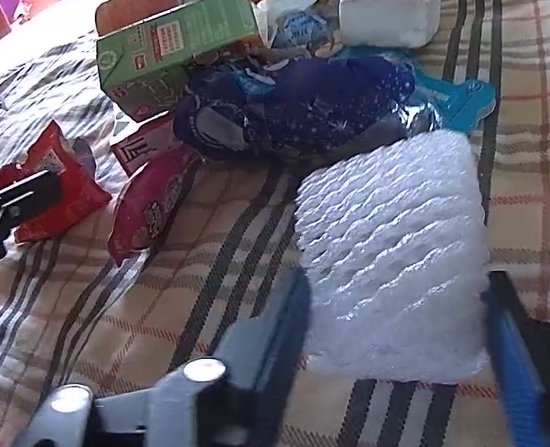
estimated depth of pixel (390, 89) (centimeters): 19.7
depth reading for pixel (239, 213) (centimeters): 22.6
depth to pixel (475, 28) (centimeters): 25.7
pixel (473, 91)/pixel (499, 234) closer to camera: pixel (499, 234)
